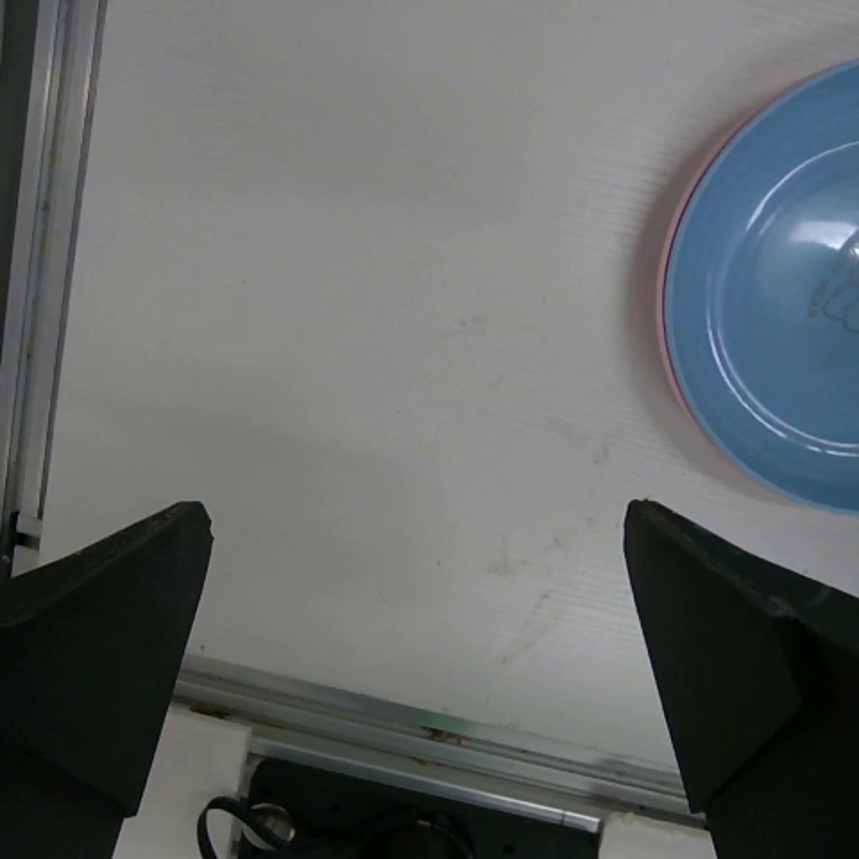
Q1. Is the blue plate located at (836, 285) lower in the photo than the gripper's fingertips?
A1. no

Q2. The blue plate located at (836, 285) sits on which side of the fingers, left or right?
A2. right

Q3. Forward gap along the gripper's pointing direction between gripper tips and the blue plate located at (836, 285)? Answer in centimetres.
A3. 17.3

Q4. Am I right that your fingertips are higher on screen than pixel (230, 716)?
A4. yes

